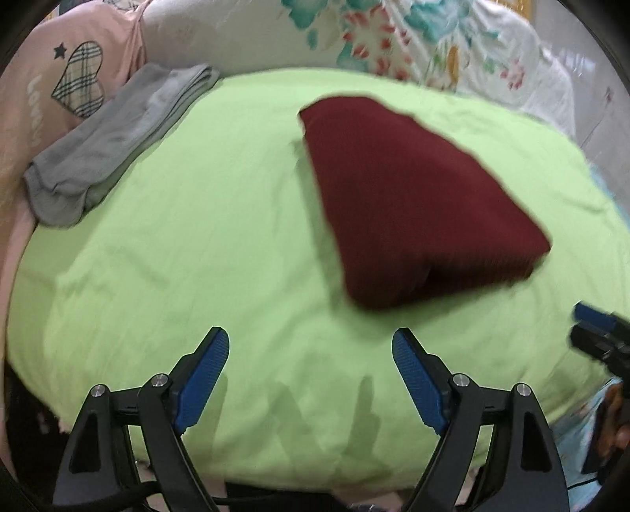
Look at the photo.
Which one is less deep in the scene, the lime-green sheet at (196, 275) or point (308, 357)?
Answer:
Point (308, 357)
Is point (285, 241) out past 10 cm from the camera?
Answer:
Yes
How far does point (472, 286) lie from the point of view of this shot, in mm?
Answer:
Approximately 166 mm
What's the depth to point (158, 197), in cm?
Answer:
Approximately 24.6 cm
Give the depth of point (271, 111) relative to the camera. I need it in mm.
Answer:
Approximately 361 mm
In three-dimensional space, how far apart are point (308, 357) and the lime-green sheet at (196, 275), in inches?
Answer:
Approximately 4.3 in
